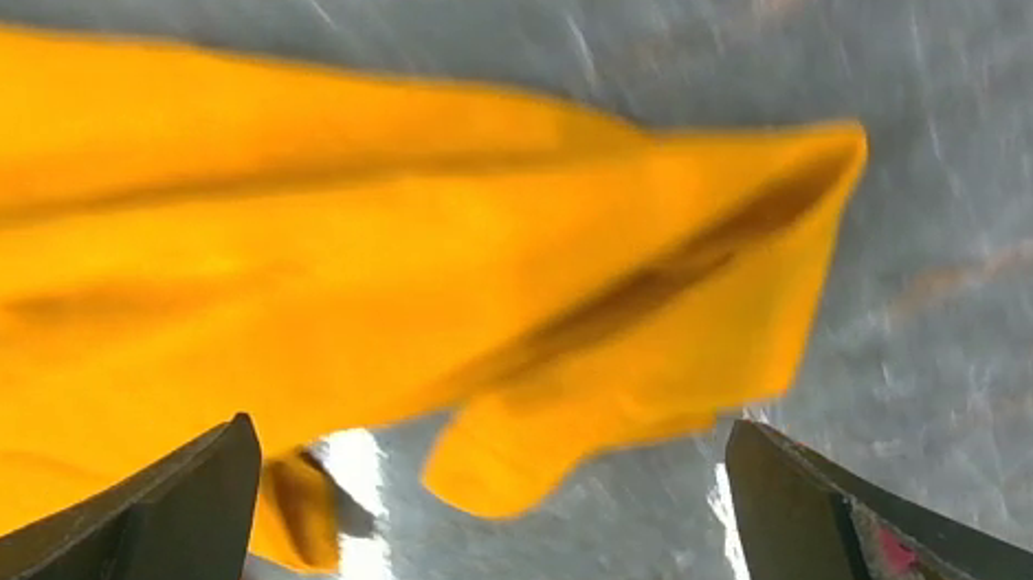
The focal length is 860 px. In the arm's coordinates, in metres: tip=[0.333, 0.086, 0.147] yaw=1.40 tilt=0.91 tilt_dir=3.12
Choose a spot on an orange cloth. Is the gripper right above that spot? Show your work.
Orange cloth: pixel (89, 247)
Where the gripper would land: (548, 409)
Error right in the image ≈ -0.130 m
Error up in the image ≈ 0.046 m
Image right, in the arm's axes = (cos(yaw), sin(yaw)) = (cos(1.40), sin(1.40)) = (0.170, 0.985)
Image up, in the arm's axes = (-sin(yaw), cos(yaw)) = (-0.985, 0.170)
Move = error right × image right + error up × image up = -0.130 × (0.170, 0.985) + 0.046 × (-0.985, 0.170) = (-0.067, -0.120) m
Target = tip + move = (0.333, 0.086) + (-0.067, -0.120) = (0.266, -0.034) m
Distance to move = √((-0.067)² + (-0.120)²) = 0.137 m
Lined up (within 0.02 m)? 0.137 ≥ 0.02, so no
